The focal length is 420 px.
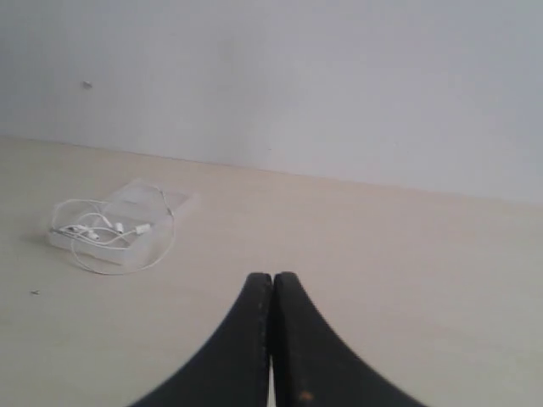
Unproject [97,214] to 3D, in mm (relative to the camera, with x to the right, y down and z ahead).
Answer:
(-238, 39, 581)

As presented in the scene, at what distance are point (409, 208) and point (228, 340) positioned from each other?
0.611 metres

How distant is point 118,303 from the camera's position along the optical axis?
0.435m

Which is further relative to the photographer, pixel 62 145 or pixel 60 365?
pixel 62 145

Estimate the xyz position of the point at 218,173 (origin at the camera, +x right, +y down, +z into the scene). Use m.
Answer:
(-0.090, -0.023, 0.727)

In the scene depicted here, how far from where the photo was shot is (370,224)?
23.66 inches

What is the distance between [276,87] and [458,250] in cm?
36.1

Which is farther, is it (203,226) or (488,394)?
(203,226)

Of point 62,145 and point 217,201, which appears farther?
point 62,145

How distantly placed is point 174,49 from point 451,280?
0.532m

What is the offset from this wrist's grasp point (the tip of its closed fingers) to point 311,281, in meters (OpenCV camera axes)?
(0.047, 0.076, 0.363)

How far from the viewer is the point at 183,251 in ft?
1.709

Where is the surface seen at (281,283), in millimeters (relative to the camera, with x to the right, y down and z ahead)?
(3, 25, 108)

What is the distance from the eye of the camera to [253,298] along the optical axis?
0.098 m

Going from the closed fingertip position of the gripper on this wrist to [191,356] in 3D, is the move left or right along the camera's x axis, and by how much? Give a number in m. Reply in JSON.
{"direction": "left", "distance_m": 0.073}

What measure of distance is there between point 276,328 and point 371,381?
1.32 inches

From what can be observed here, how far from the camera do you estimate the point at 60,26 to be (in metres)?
0.711

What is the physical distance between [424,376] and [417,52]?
434 mm

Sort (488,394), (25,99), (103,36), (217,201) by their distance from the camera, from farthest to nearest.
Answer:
(25,99)
(103,36)
(217,201)
(488,394)

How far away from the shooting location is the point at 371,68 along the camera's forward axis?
2.058 feet

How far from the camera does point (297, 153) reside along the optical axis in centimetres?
72.0

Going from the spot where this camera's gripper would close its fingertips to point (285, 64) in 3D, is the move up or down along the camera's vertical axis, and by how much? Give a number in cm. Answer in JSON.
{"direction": "up", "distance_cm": 22.4}

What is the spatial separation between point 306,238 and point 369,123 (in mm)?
228

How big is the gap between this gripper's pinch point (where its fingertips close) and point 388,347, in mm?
325

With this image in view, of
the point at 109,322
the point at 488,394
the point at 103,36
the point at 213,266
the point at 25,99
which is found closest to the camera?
the point at 488,394

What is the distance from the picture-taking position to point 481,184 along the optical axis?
26.57 inches

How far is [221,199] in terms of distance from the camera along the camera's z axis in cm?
64.5
